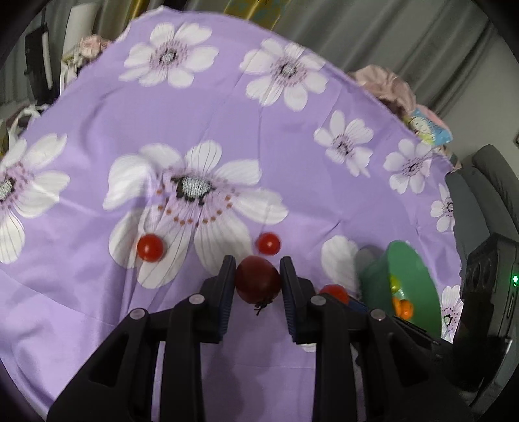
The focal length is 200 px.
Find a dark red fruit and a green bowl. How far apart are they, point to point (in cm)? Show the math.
Dark red fruit: pixel (256, 280), depth: about 10.8 cm
Green bowl: pixel (401, 261), depth: about 28.3 cm
Gap across the image: about 25.9 cm
Depth gap = 28.3 - 10.8 = 17.5 cm
Distance = sqrt(gap across the image^2 + depth gap^2) = sqrt(25.9^2 + 17.5^2) = 31.3 cm
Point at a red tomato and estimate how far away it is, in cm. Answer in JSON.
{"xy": [339, 292], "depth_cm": 15.2}
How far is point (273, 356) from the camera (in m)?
0.163
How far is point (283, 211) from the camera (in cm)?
25.0
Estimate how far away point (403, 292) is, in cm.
28.7
